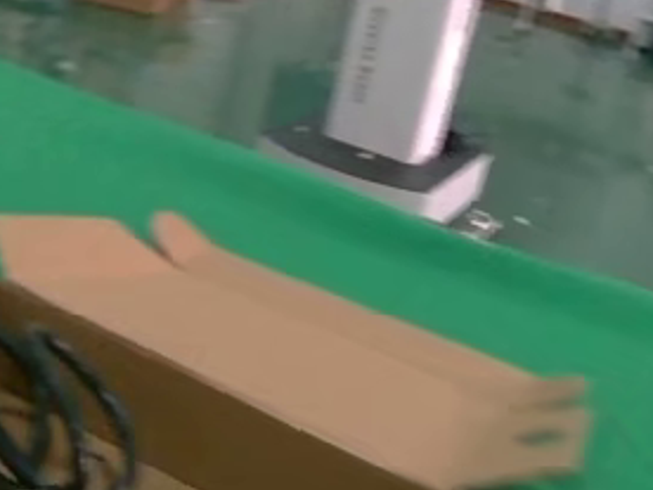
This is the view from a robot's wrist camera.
Q1. Let me know whether the spot at column 611, row 330 is farther from the camera than 100 cm. Write 1 for yes and 0 for no.
A1. 0

Q2. How much larger is the depth of the spot at column 509, row 334 than that of the spot at column 190, row 436? Tell me briefly.
A2. Something like 21.3 cm.

Q3. What's the distance to the spot at column 464, row 204 from the camera position? Tell me briefly.
A3. About 281.4 cm.

Q4. Which sits in front relative to the camera, the spot at column 86, row 363 or the spot at column 630, row 467? Tell me briefly.
A4. The closer one is the spot at column 86, row 363.

Q5. Find the distance between the spot at column 509, row 334 and the spot at column 225, row 22. Tell me briefly.
A5. Around 463.5 cm.

Q6. What depth would a depth sensor at the camera report for the spot at column 225, row 22? Tell me briefly.
A6. The depth is 503.1 cm.

Q7. Find the distance between the spot at column 630, row 467 and the spot at column 86, row 363. Tell me briefly.
A7. They're about 29.7 cm apart.

